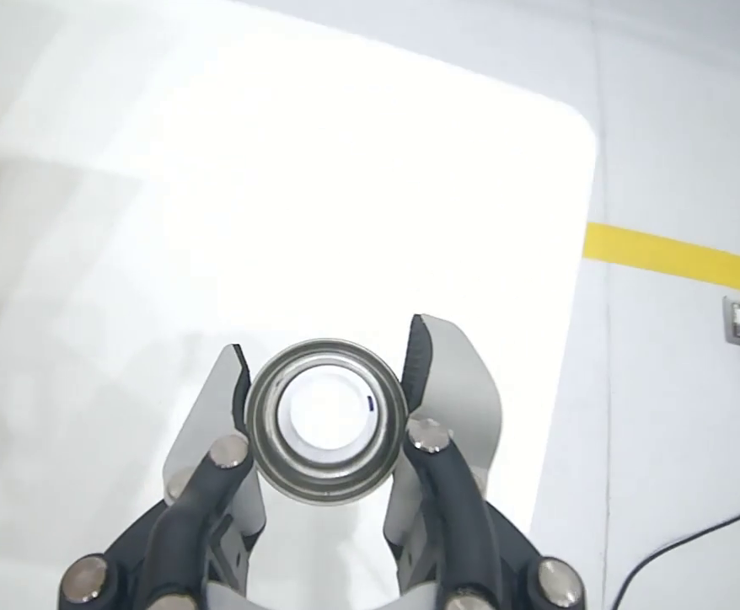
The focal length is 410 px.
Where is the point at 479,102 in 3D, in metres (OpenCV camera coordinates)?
(0.073, -0.135, 0.286)

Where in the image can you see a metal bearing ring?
(323, 420)

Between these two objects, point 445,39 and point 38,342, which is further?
point 445,39

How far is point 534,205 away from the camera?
27.3cm

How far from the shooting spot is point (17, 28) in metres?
0.252

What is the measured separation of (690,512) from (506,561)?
39.82 inches

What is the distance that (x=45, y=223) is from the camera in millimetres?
224

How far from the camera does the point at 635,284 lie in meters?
0.939

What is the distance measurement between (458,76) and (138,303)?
0.835 feet

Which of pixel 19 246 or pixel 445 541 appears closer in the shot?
pixel 445 541

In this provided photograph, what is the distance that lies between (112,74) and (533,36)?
4.210 feet

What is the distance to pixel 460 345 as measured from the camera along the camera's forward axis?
0.347 feet

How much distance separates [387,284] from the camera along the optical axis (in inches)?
9.62

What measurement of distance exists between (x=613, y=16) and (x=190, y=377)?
1.614 meters

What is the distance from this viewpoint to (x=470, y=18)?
118.3 centimetres

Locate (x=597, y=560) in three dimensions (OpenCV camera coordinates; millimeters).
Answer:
(423, 480, 747)

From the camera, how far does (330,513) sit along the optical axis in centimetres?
20.8

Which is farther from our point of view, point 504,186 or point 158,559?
point 504,186
